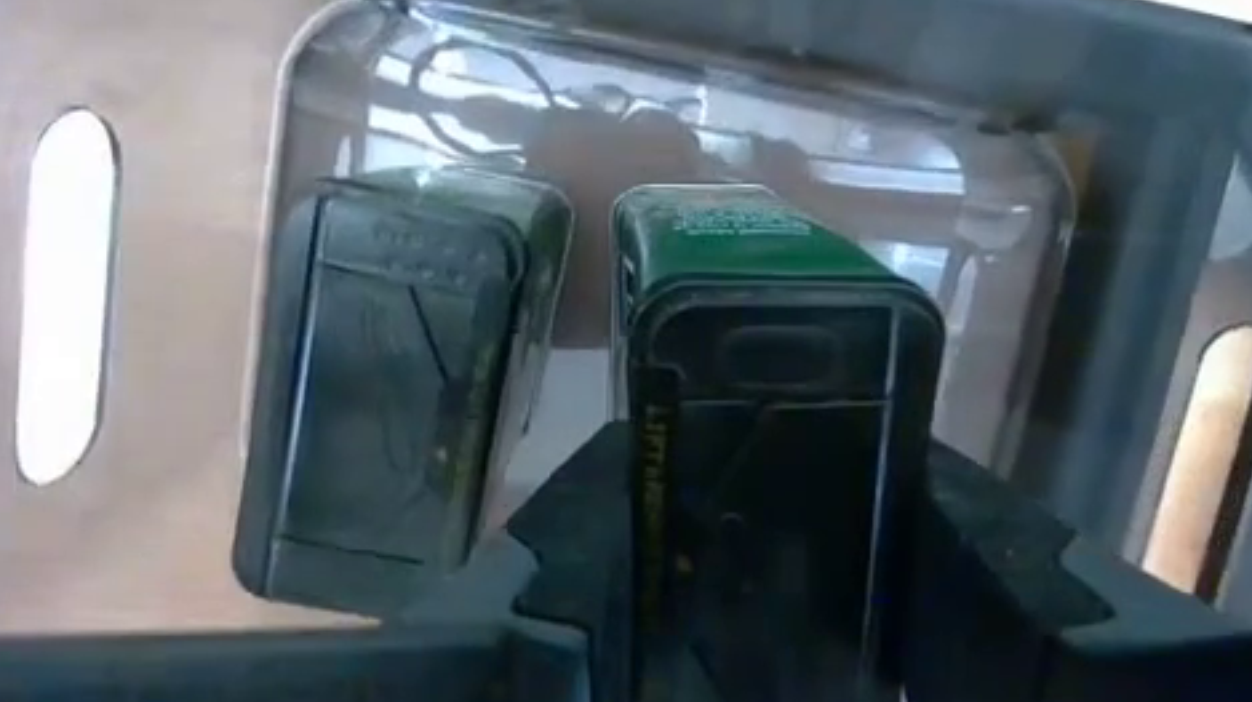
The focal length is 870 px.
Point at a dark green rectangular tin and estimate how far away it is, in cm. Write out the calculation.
Position in the image: (775, 334)
Edge pixels: (633, 486), (914, 480)
Size in the image = sqrt((914 - 633)**2 + (486 - 480)**2) = 281 px
Real size ~ 2.8 cm
Depth = focal length * real size / size in the image = 870 * 2.8 / 281 = 8.7 cm
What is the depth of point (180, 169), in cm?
18.3
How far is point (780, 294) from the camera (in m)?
0.083
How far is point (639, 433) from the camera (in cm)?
8.4
